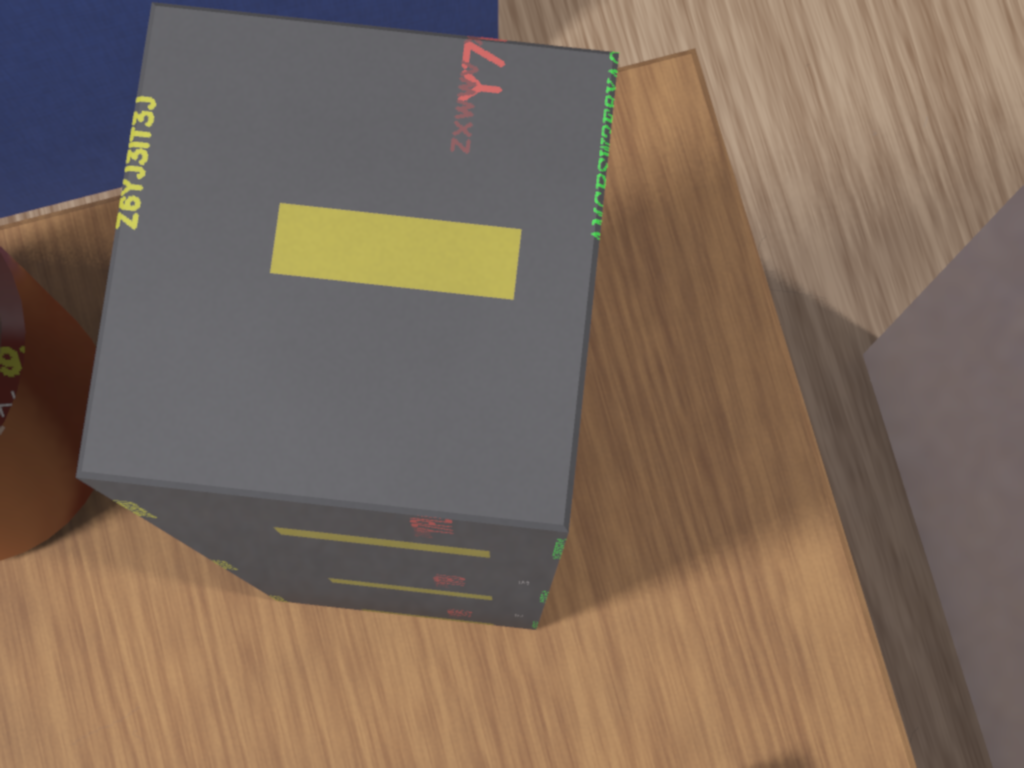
Of the two, point (479, 599) and the box at pixel (354, 308), the farther is point (479, 599).
In terms of distance to the camera, between point (492, 194) and point (47, 457) the larger belongs to point (47, 457).
The camera sees point (467, 401) at a depth of 0.236 m.
The Euclidean distance from the box at pixel (354, 308) to point (42, 513) measures 0.208 m.
The camera depth at point (406, 181) is 0.242 m.
The distance between the lens and point (42, 513) is 0.422 m.
Point (406, 181) and point (467, 401) sit about 0.031 m from each other.
In camera coordinates, point (946, 107) has a depth of 1.174 m.
